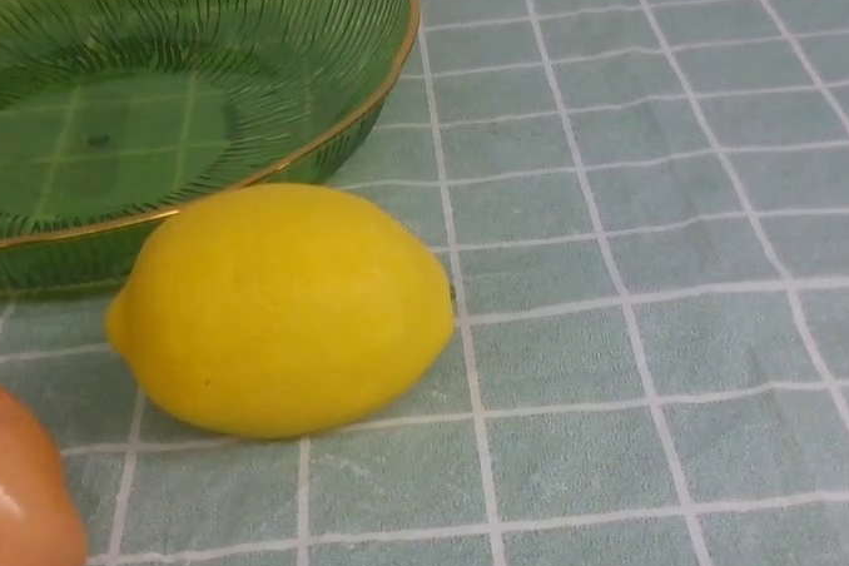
### Before I do anything, I need to know how wide the lemon is. No need to be exact.
8 cm, roughly.

### Depth reading at the lemon? No need to be exact.
It's about 27 cm away.

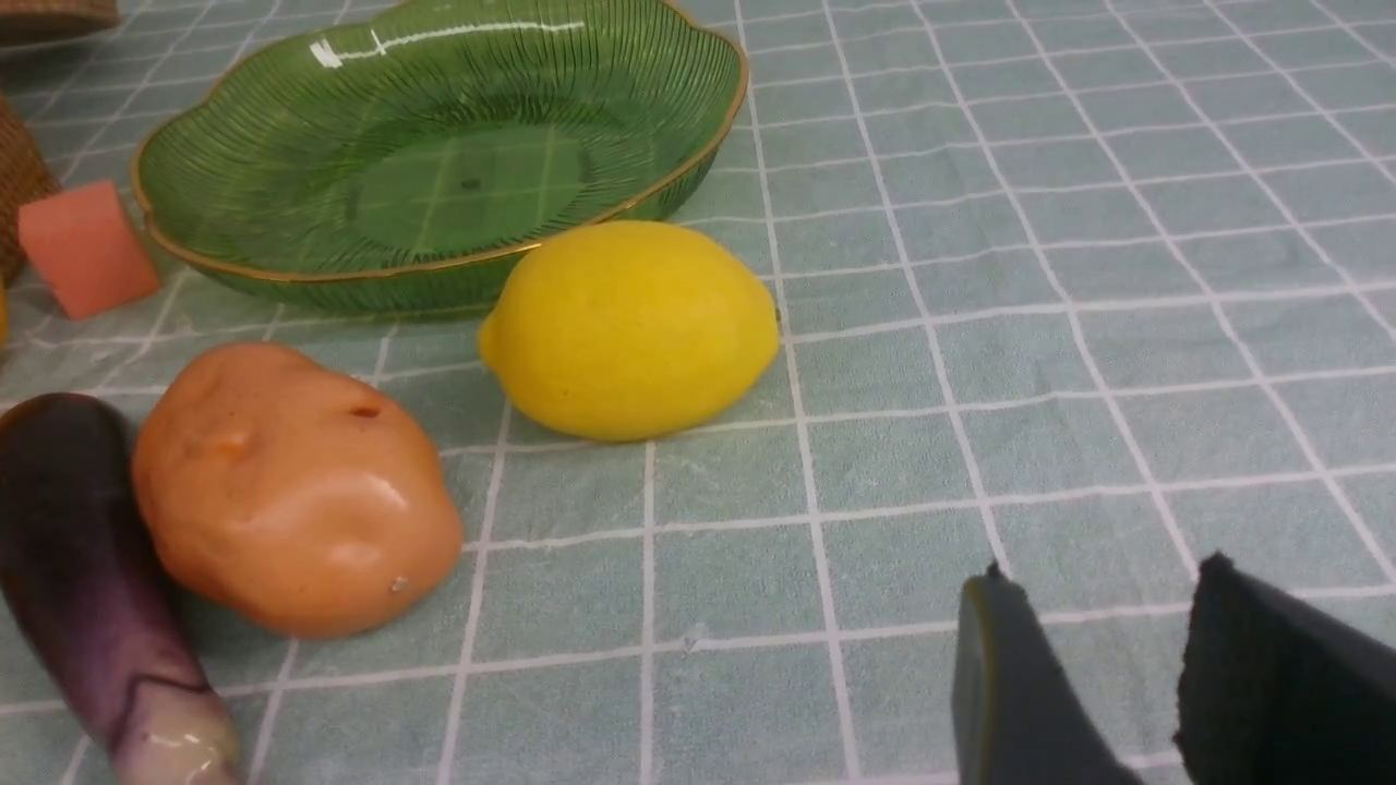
### Depth reading at the lemon? No need to be exact.
It's about 28 cm away.

